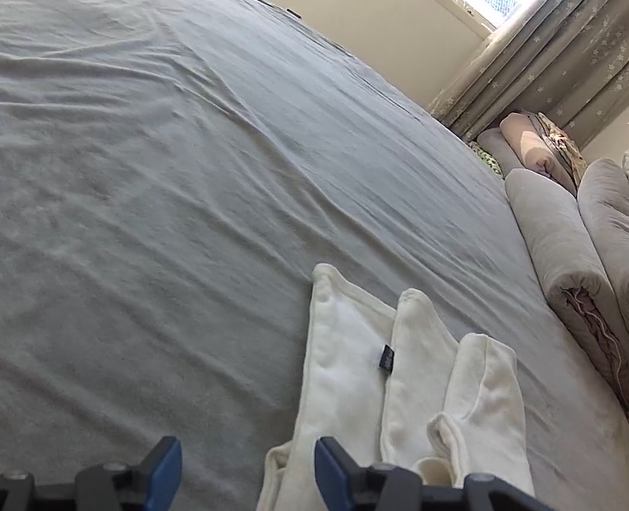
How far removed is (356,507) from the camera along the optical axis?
0.09 metres

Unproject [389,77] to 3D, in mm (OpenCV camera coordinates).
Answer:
(426, -982, 2322)

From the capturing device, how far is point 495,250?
0.76 m

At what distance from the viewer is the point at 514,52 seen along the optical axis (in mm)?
2008

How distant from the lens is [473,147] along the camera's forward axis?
222.3cm

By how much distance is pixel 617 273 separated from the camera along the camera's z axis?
75.1 centimetres

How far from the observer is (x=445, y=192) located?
788 mm

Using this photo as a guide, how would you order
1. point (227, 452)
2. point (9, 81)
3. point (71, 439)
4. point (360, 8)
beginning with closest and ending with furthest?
point (71, 439)
point (227, 452)
point (9, 81)
point (360, 8)

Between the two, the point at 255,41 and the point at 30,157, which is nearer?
the point at 30,157

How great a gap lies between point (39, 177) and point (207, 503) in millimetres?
212

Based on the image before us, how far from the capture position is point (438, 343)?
13.67 inches

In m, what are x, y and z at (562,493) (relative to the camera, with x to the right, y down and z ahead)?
(0.276, 0.233, 0.380)

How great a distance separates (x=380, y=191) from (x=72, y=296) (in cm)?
43.0

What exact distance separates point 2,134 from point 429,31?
2.38 meters

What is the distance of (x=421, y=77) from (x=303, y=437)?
2.42 meters

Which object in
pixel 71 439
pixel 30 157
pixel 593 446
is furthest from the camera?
pixel 593 446

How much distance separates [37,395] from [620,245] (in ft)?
3.27

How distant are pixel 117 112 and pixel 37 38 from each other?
157 mm

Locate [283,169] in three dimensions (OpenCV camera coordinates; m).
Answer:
(-0.028, -0.083, 0.429)

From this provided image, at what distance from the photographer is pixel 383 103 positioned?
1.01 meters

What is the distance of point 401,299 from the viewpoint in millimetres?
364

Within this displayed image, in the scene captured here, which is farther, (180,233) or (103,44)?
(103,44)

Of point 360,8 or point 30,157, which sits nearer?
point 30,157
